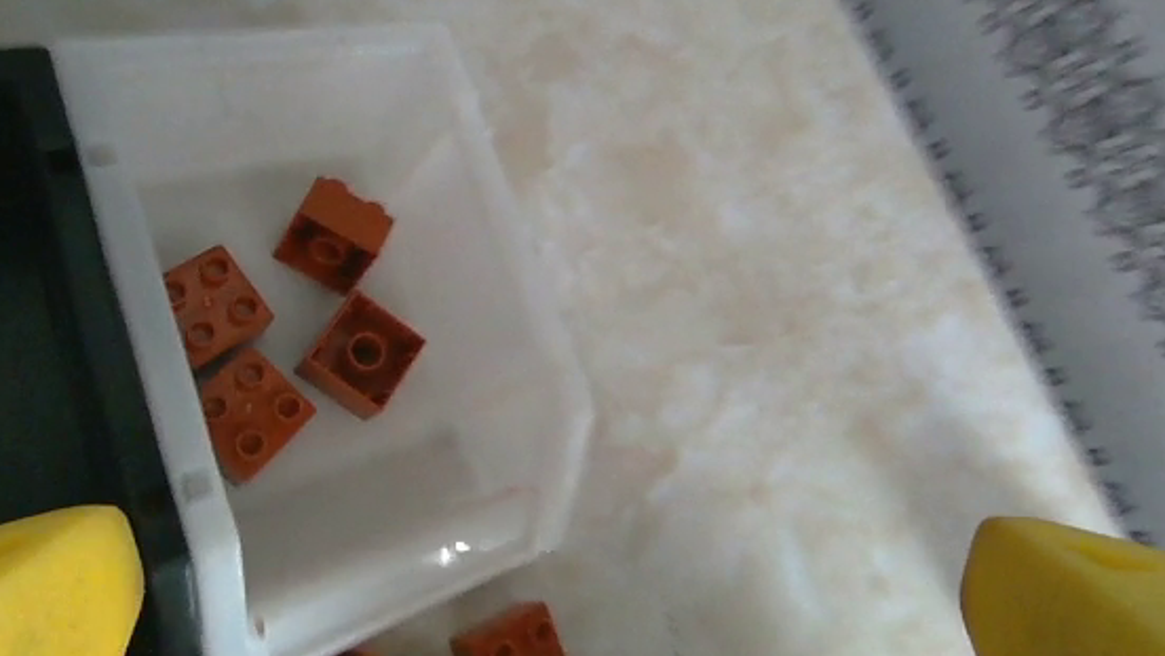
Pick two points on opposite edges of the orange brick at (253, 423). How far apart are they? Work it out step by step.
Actual span: about 3.1 cm
Edge pixels: (210, 380), (279, 449)
Span in the image = sqrt((279 - 210)^2 + (449 - 380)^2) = 98 px
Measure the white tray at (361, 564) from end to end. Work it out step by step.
Actual span: about 18.3 cm
Edge pixels: (275, 32), (413, 611)
Span in the image = sqrt((413 - 275)^2 + (611 - 32)^2) = 595 px
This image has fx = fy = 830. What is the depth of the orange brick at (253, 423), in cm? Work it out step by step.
Depth = focal length * actual span / span in the image = 830 * 3.1 / 98 = 26.3 cm
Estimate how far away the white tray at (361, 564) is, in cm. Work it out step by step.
Depth = focal length * actual span / span in the image = 830 * 18.3 / 595 = 25.5 cm
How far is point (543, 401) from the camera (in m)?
0.265
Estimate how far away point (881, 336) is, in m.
0.453
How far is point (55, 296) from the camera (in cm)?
22.6
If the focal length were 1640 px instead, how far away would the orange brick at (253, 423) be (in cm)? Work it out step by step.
Depth = focal length * actual span / span in the image = 1640 * 3.1 / 98 = 51.9 cm
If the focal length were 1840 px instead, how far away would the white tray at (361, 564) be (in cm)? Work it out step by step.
Depth = focal length * actual span / span in the image = 1840 * 18.3 / 595 = 56.6 cm
